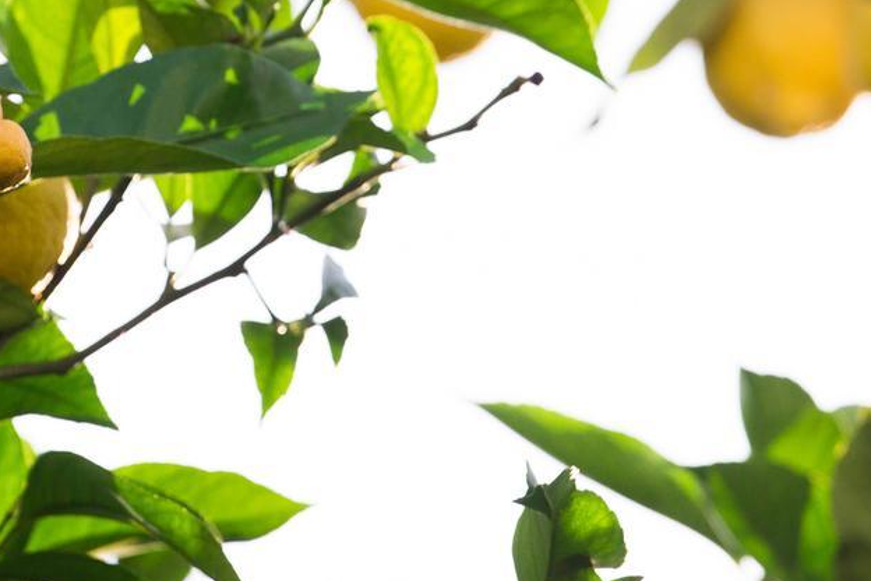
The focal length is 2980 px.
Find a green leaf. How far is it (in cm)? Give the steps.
Position in the image: (187, 116)
Endpoints: (27, 130), (366, 98)
Apparent size = √((366 − 27)² + (130 − 98)²) = 341 px
Real size ≈ 11.7 cm
Distance from the camera = focal length × real size / apparent size = 2980 × 11.7 / 341 = 102.2 cm
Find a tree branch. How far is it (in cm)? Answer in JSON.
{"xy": [232, 267], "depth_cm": 115.0}
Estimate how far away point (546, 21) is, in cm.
113.2
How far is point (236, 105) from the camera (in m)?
1.025
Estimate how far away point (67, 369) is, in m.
1.111
